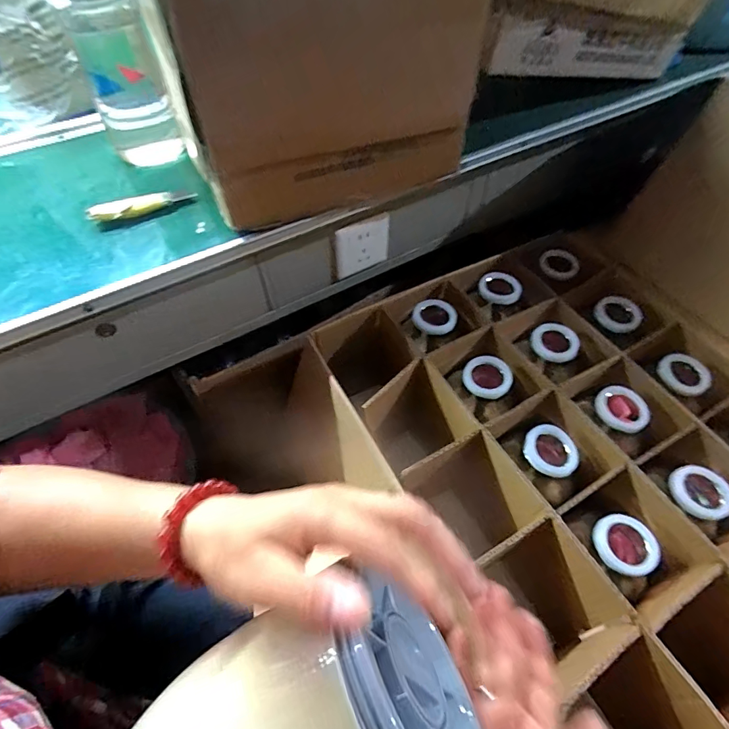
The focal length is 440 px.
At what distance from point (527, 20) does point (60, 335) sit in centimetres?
62.7

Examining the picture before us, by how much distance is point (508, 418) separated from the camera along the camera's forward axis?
510 millimetres

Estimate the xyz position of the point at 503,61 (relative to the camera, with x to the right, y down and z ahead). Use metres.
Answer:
(0.167, -0.363, 0.528)

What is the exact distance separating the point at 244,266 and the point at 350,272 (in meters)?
0.161

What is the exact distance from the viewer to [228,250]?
1.547 ft

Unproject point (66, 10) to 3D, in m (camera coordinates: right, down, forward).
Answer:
(-0.329, -0.392, 0.487)

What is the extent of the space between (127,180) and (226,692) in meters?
0.547

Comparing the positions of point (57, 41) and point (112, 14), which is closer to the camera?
point (112, 14)

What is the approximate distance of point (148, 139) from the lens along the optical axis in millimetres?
592

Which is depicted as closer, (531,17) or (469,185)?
(531,17)

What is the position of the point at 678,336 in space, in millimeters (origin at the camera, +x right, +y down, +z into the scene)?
(428, -38, 602)

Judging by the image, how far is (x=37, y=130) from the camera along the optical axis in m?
0.599

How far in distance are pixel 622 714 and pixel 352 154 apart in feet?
2.699

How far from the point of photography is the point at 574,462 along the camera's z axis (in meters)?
0.472

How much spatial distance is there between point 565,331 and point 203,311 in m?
0.457

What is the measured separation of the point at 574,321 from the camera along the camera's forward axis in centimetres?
60.0

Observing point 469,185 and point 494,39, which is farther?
point 469,185

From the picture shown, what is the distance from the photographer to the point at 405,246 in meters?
0.662

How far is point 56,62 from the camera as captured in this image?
1.868 feet

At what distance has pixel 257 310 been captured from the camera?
0.585m

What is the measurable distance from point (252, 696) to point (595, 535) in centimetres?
36.2
